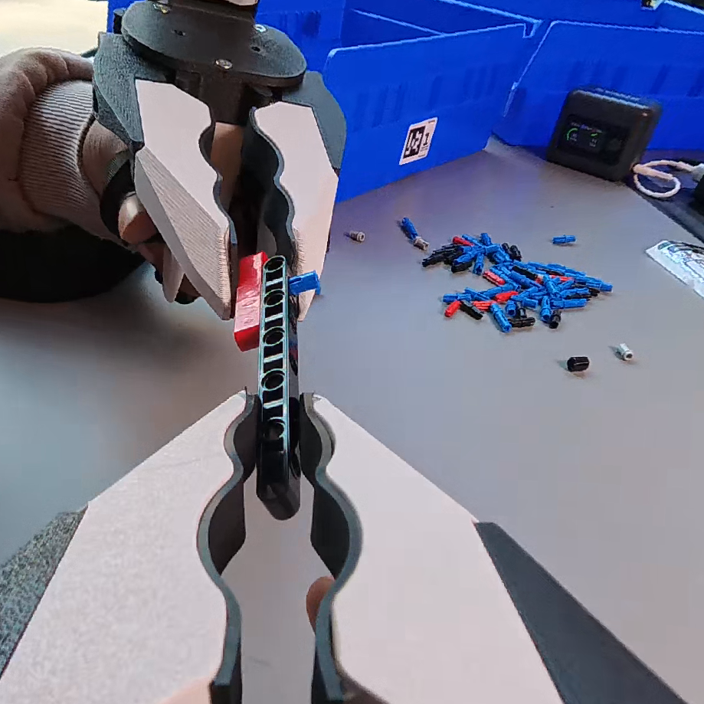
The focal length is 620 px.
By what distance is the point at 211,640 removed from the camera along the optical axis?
0.225 ft

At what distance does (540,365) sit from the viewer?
344 millimetres

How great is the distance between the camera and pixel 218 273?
186mm

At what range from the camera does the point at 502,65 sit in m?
0.571

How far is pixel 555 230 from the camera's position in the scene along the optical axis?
500mm

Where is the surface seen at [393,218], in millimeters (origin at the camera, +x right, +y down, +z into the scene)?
(25, -88, 477)

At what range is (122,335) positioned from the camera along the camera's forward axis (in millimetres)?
305

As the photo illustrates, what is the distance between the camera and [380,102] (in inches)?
17.97

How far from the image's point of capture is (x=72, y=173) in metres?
0.304

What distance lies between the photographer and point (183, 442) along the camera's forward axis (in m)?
0.109
